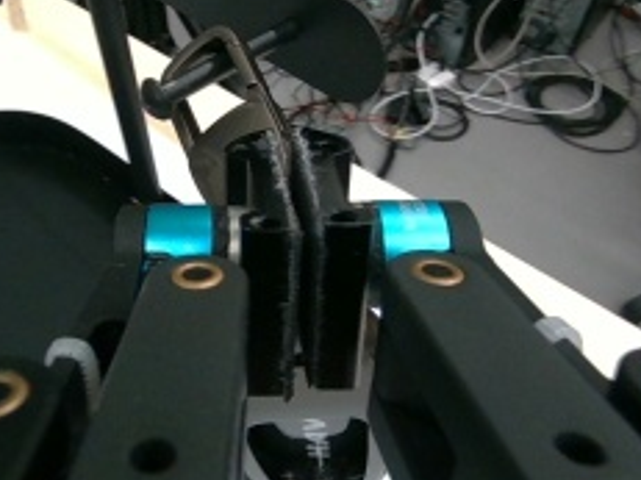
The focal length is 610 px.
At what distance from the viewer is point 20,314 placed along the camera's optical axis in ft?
0.93

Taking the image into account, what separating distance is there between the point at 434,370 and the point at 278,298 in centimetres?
3.1

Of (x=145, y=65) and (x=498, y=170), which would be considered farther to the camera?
(x=498, y=170)

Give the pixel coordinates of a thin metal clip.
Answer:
(226, 43)

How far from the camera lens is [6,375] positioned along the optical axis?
5.7cm

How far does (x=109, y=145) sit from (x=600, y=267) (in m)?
1.01

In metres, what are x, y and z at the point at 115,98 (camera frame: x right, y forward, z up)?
(-0.082, 0.230, 0.057)

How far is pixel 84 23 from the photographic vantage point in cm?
46.7

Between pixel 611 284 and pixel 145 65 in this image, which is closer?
pixel 145 65

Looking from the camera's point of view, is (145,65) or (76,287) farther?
(145,65)

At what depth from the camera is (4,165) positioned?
0.34 metres

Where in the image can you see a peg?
(181, 92)

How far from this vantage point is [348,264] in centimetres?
9.2

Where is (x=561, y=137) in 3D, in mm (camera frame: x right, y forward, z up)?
(504, 1356, 220)

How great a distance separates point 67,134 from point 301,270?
28.1 cm

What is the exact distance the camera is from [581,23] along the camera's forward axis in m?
1.44

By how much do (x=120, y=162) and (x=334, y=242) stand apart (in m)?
0.25

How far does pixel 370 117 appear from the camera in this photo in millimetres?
1371

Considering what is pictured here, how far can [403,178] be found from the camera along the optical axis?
1261mm
